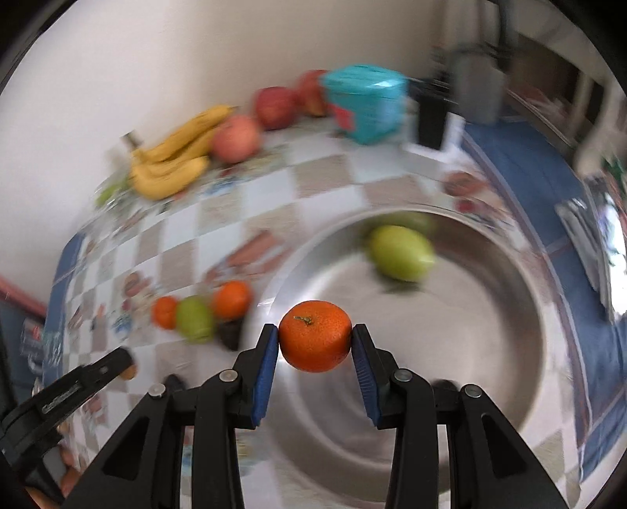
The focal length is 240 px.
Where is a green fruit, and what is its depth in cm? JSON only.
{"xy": [403, 255], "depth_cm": 16.3}
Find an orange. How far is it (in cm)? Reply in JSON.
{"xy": [314, 331], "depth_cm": 11.2}
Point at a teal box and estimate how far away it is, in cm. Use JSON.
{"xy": [364, 96], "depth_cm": 20.0}
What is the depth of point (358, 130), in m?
0.25
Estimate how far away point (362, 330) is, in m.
0.11
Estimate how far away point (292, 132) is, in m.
0.31
